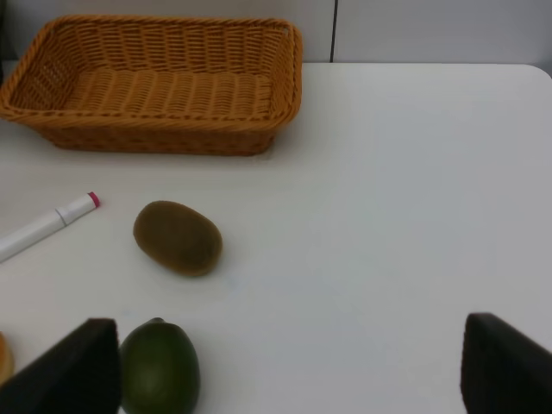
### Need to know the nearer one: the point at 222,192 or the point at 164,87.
The point at 222,192

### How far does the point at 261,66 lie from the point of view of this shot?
About 0.64 meters

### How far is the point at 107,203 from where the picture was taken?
About 0.50 meters

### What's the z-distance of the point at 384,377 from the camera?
About 0.39 meters

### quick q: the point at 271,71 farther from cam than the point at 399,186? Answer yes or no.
Yes

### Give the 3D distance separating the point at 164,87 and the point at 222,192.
About 0.19 meters

